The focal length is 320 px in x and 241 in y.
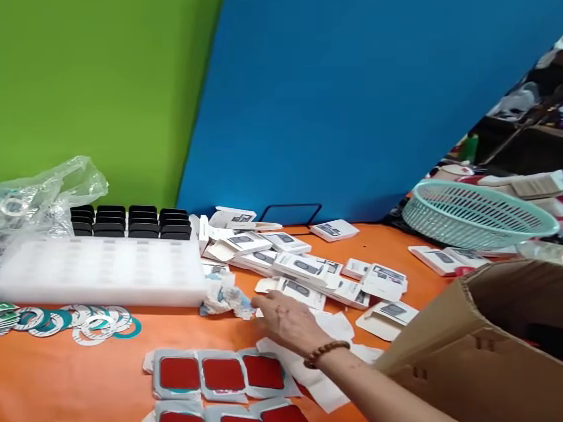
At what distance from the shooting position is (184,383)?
36.1 cm

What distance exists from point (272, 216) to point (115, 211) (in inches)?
15.31

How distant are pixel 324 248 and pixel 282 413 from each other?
542 mm

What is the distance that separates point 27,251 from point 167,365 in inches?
13.53

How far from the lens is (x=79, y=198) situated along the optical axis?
43.5 cm

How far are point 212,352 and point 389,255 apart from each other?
0.592 metres

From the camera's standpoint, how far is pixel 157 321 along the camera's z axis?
0.455m

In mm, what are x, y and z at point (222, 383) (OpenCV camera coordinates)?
(-63, 301, 384)

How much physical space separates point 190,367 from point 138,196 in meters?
0.446

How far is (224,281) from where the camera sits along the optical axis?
1.815 feet

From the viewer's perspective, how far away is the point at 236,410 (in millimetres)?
353

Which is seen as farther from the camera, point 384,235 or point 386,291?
point 384,235

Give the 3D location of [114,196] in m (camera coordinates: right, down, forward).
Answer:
(-0.328, -0.055, 0.608)

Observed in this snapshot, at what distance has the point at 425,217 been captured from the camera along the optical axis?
1.092 m

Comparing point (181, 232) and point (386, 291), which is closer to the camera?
point (181, 232)

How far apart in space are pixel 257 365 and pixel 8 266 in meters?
0.439

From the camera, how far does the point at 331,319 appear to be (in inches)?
20.93

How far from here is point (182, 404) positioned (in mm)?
333

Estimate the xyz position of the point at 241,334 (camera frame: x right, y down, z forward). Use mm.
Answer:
(-53, 261, 499)

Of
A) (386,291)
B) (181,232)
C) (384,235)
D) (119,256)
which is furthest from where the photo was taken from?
(384,235)

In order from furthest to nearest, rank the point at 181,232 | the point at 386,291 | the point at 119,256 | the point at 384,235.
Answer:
1. the point at 384,235
2. the point at 386,291
3. the point at 181,232
4. the point at 119,256

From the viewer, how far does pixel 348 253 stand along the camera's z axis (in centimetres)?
86.7
